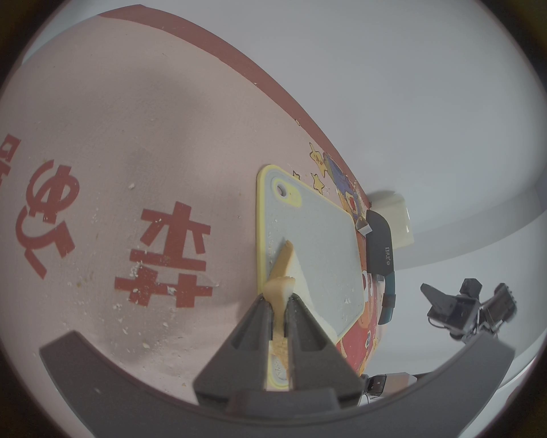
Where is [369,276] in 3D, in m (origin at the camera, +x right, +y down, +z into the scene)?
(0.249, 0.148, 0.322)

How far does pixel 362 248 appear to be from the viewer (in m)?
0.31

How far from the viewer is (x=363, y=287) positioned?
0.856 feet

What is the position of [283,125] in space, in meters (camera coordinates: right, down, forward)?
(0.019, -0.143, 0.210)

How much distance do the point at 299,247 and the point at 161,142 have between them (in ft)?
0.45

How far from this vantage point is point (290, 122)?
0.23 meters

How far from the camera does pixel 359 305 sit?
22.3 centimetres

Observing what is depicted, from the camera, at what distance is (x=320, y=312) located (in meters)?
0.14

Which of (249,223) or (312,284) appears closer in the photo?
(249,223)

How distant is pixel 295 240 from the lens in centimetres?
13.8

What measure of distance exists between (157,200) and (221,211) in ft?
0.13

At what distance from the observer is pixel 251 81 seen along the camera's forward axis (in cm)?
18.8

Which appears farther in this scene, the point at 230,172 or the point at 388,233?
the point at 388,233

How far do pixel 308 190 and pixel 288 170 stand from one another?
39 mm

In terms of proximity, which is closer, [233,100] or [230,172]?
[230,172]

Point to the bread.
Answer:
[284, 273]

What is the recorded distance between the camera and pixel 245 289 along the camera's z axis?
3.48 inches

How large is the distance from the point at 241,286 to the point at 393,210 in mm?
667
